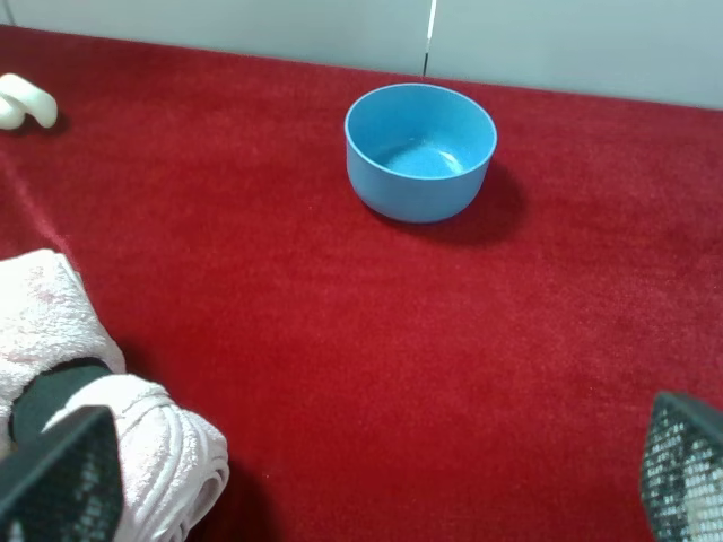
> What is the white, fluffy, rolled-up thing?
A rolled towel or cloth
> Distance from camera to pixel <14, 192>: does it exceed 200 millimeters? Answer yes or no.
yes
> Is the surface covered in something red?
Yes, it is covered in red fabric.
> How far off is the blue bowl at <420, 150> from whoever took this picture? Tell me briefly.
Measured from the camera, the blue bowl at <420, 150> is 576 millimeters away.
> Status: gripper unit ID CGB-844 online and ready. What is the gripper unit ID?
CGB-844
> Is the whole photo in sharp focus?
No, the gripper fingers in the bottom corners look blurry.
